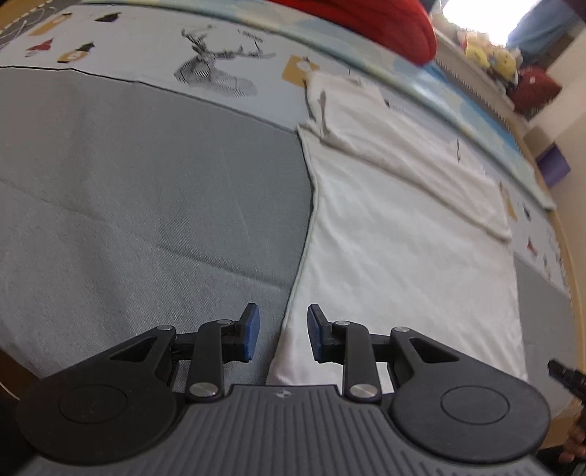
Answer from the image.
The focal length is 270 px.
the spot at (383, 90) to the spot at (496, 243) dist (centimeters) = 40.5
Euclidean distance the spot at (499, 205) to the spot at (367, 123) (centimeters) = 35.9
camera-to-spot at (499, 205) distance (centimeters) = 45.2
dist the spot at (418, 88) to the spot at (337, 160) (centimeters) = 52.6
closer to viewer the spot at (418, 88) vs the spot at (496, 243) = spot at (496, 243)
camera-to-spot at (276, 451) distance (centimeters) = 4.2
further back: the spot at (383, 90) or the spot at (337, 160) = spot at (383, 90)
